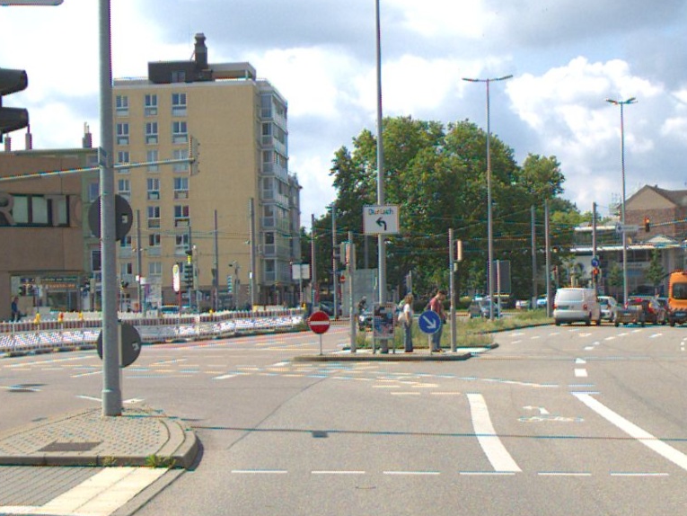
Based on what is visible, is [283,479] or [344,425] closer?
[283,479]

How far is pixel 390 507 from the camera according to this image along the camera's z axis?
11.2m

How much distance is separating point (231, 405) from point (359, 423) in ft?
11.5

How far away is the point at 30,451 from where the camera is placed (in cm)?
1415

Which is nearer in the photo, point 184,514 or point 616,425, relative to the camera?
point 184,514

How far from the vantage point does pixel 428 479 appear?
42.3 ft

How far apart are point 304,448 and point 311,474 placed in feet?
7.94

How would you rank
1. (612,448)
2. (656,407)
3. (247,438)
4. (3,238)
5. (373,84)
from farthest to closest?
(3,238) → (373,84) → (656,407) → (247,438) → (612,448)

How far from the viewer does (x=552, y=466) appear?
1392cm

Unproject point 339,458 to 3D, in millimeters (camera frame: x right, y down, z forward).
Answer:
(-32, 1937, 14699)

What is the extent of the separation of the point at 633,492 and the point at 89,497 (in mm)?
4447

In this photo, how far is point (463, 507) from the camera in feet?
36.1

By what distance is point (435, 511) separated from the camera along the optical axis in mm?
10843

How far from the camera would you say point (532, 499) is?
11.7m

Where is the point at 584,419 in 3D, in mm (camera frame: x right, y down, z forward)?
(3231, 2060, 19335)

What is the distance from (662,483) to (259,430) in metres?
6.69

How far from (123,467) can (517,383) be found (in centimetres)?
1489

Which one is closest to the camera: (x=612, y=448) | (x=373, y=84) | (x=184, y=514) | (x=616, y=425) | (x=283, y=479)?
(x=184, y=514)

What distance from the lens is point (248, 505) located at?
11.3m

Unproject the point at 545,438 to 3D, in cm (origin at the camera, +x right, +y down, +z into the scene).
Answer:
(235, 199, 1680)

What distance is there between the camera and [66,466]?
13.6 metres

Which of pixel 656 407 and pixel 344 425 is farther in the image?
pixel 656 407

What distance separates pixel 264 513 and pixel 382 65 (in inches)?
1159
